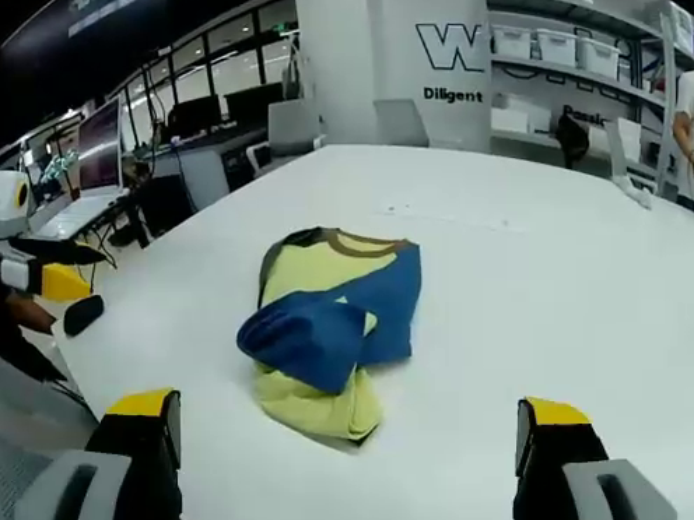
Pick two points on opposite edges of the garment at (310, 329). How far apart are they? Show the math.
Actual size ≈ 16.5 cm
Opposite edges: (249, 319), (410, 345)
Apparent size = √((410 − 249)² + (345 − 319)²) = 163 px
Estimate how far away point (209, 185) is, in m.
2.143
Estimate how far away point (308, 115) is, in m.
2.206
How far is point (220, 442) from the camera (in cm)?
22.0
